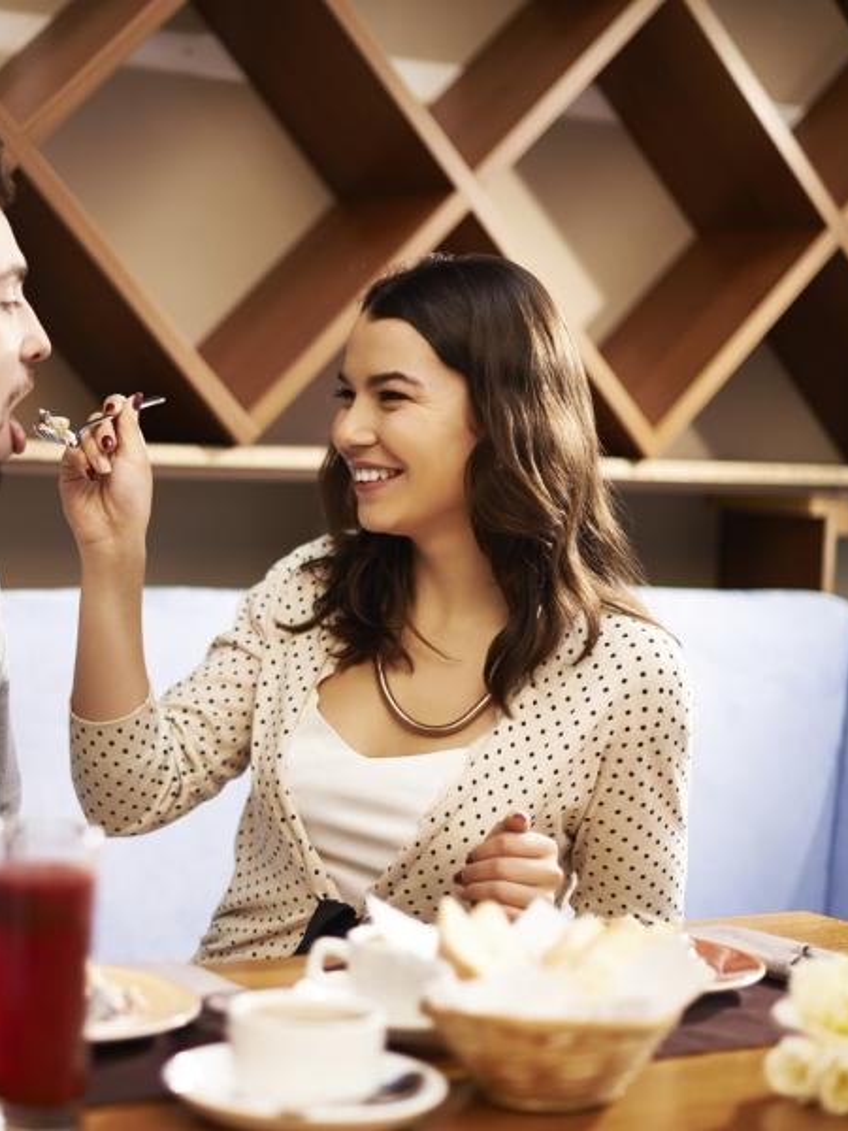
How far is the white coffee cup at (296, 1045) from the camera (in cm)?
103.7
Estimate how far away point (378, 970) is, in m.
1.197
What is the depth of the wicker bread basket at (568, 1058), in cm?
108.3
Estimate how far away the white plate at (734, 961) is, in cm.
142.6
